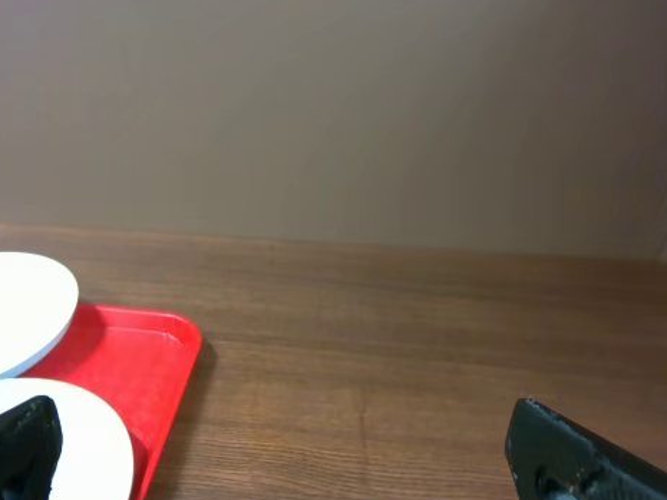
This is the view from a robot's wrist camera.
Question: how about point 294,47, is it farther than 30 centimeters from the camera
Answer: yes

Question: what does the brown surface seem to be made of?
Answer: wood, or a wood-look laminate

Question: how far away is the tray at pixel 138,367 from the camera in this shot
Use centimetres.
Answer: 36 centimeters

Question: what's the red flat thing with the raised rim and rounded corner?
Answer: It looks like a tray.

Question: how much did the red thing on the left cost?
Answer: can't tell from a photo

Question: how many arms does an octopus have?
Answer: An octopus has eight arms.

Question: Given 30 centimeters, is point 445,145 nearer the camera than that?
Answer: no

